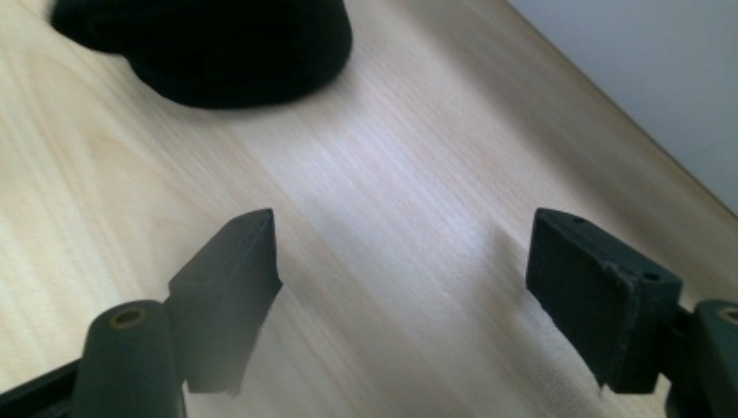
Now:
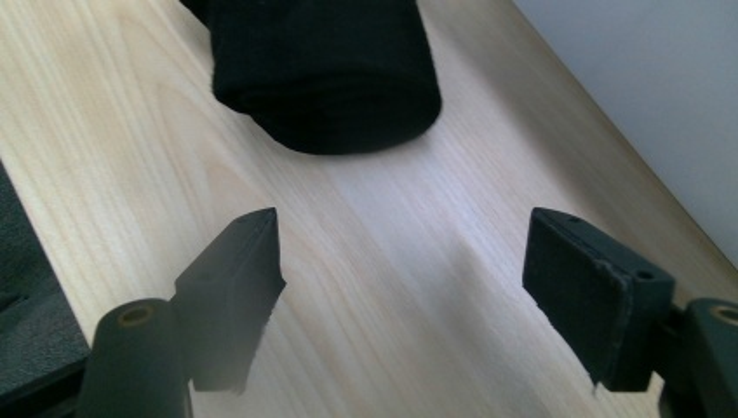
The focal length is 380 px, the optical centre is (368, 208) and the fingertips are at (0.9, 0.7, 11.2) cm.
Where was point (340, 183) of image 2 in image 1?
[250, 144]
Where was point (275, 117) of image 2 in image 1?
[148, 59]
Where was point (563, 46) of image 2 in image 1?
out of view
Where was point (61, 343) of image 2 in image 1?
out of view
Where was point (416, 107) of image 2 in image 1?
[325, 38]
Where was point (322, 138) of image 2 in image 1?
[218, 86]
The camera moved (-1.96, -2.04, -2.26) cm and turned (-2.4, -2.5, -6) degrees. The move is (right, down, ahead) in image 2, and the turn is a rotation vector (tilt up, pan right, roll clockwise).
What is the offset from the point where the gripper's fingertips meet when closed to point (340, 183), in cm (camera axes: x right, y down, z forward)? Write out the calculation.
Same point in image 1: (250, 144)
Lens distortion: small
Corrected for the turn = (250, 144) rotated by (2.4, 2.5, 6) degrees = (275, 117)
Disparity in y = 117 - 183 = -66 px
Pixels from centre = 117 - 208 = -91 px
Depth = (focal length * move down - pixels from centre * move ahead) / disparity = (380 * (-2.04) - (-91) * (-2.26)) / (-66) = (-775.2 - 205.66) / (-66) = -980.86 / (-66) = 14.9 cm
Right of the camera = (x - centre x) * depth / focal length = (340 - 368) * 14.9 / 380 = -1.1 cm
Down from the camera = (y - centre y) * depth / focal length = (183 - 208) * 14.9 / 380 = -1.0 cm
From the fingertips = (right, down, depth) - fingertips = (-1.1, -1.0, 14.9) - (0.9, 0.7, 11.2) = (-2.0, -1.7, 3.7) cm
Is that point where the fingertips would close? no
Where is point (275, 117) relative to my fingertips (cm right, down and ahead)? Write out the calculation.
Same point in image 1: (148, 59)
Lens distortion: small
Corrected for the turn = (148, 59) rotated by (2.4, 2.5, 6) degrees = (183, 23)
Disparity in y = 23 - 117 = -94 px
Pixels from centre = 23 - 208 = -185 px
Depth = (focal length * move down - pixels from centre * move ahead) / disparity = (380 * (-2.04) - (-185) * (-2.26)) / (-94) = (-775.2 - 418.1) / (-94) = -1193.3 / (-94) = 12.7 cm
Right of the camera = (x - centre x) * depth / focal length = (275 - 368) * 12.7 / 380 = -3.1 cm
Down from the camera = (y - centre y) * depth / focal length = (117 - 208) * 12.7 / 380 = -3.0 cm
From the fingertips = (right, down, depth) - fingertips = (-3.1, -3.0, 12.7) - (0.9, 0.7, 11.2) = (-4.0, -3.7, 1.5) cm
Is that point where the fingertips would close? no
